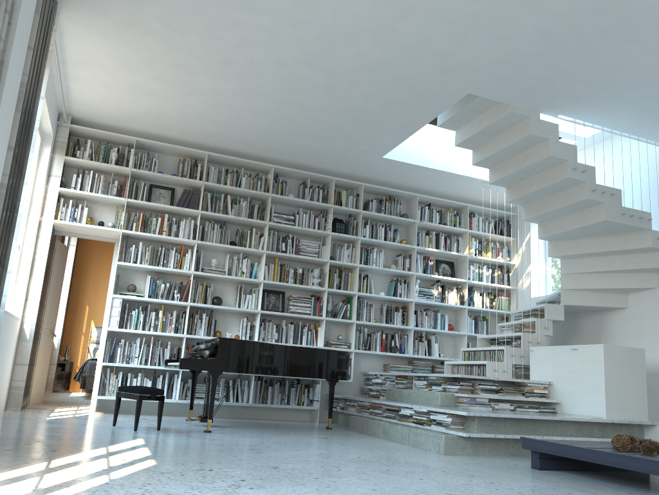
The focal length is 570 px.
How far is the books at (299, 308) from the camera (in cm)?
726.0
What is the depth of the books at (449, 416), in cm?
488.0
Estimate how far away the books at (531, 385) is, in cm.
584.2
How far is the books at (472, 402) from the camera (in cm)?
543.5
